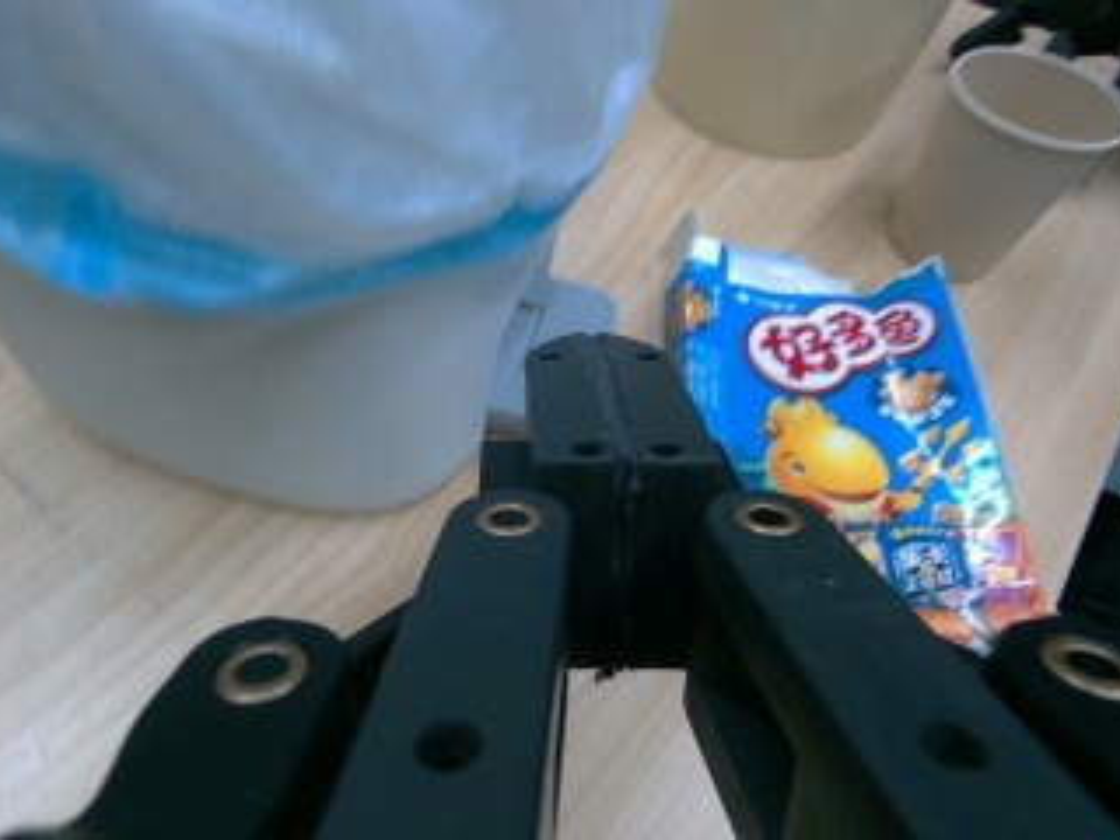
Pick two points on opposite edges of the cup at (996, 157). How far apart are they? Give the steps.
True span ≈ 6.5 cm
Endpoints: (942, 98), (1044, 209)
Span in the image = sqrt((1044 - 942)^2 + (209 - 98)^2) = 151 px
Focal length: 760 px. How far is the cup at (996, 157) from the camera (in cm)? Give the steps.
Depth = focal length * true span / span in the image = 760 * 6.5 / 151 = 32.7 cm
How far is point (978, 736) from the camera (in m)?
0.051
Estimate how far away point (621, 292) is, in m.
0.342
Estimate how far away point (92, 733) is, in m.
0.218
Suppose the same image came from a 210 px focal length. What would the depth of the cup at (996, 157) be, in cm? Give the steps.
Depth = focal length * true span / span in the image = 210 * 6.5 / 151 = 9.0 cm
